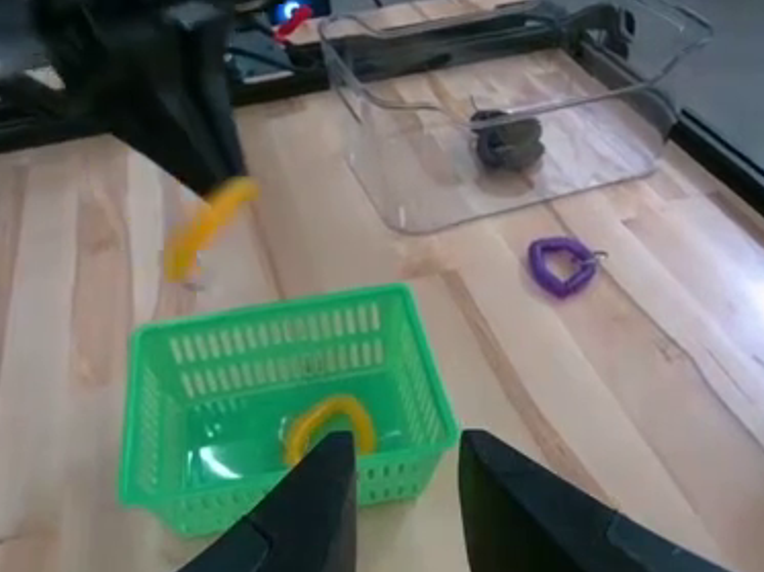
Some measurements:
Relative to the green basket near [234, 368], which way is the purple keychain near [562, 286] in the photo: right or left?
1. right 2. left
1
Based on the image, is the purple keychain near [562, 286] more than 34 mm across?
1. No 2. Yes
2
